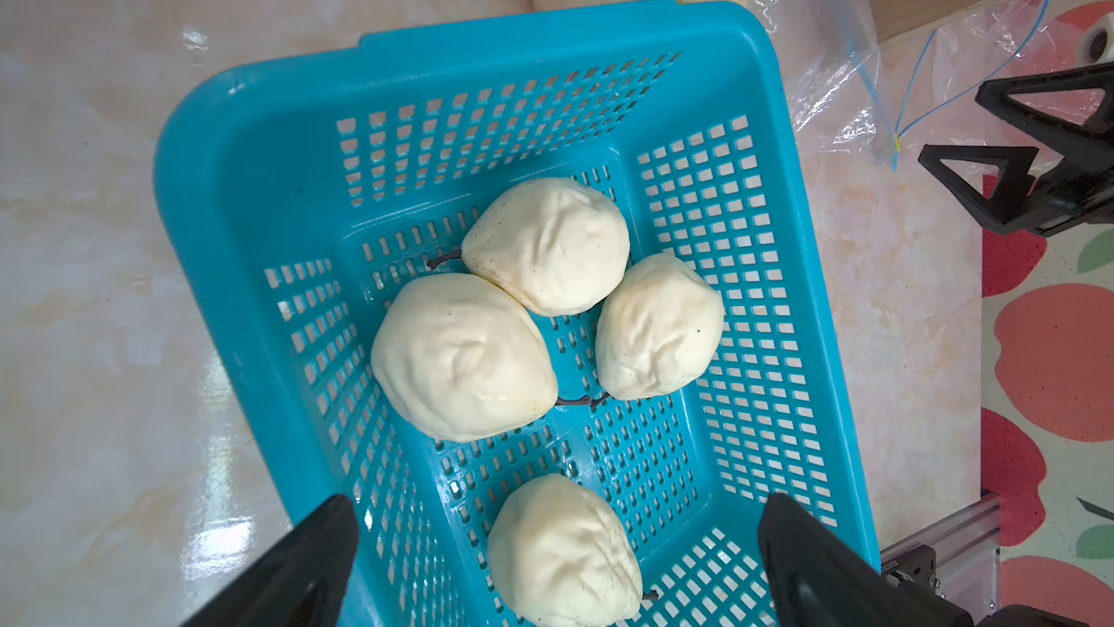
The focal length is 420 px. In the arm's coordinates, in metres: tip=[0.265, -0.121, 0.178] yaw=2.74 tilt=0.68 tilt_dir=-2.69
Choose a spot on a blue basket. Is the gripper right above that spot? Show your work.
Blue basket: at (336, 161)
Going straight down, the gripper lands at: (452, 402)
Gap right in the image ≈ -0.046 m
Gap up in the image ≈ 0.093 m
Image right, in the arm's axes = (cos(yaw), sin(yaw)) = (cos(2.74), sin(2.74)) = (-0.920, 0.391)
Image up, in the arm's axes = (-sin(yaw), cos(yaw)) = (-0.391, -0.920)
Move = gap right × image right + gap up × image up = -0.046 × (-0.920, 0.391) + 0.093 × (-0.391, -0.920) = (0.006, -0.104) m
New position = tip + move = (0.265, -0.121) + (0.006, -0.104) = (0.271, -0.225) m
Distance to move = √(0.006² + (-0.104)²) = 0.104 m
Lined up (within 0.02 m)? 0.104 ≥ 0.02, so no
